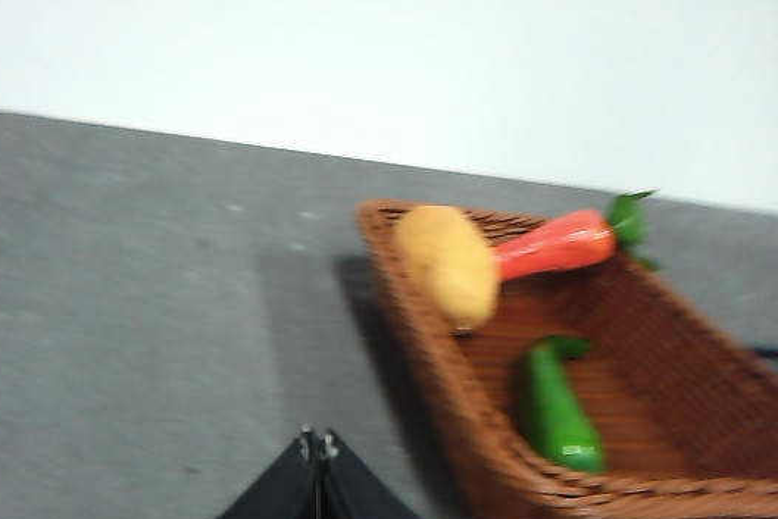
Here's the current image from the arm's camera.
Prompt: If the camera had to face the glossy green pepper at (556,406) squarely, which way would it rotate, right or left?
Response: Right

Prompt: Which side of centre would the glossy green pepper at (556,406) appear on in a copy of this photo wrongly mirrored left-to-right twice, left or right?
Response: Right

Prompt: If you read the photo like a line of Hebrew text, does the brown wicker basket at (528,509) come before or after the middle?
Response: Before

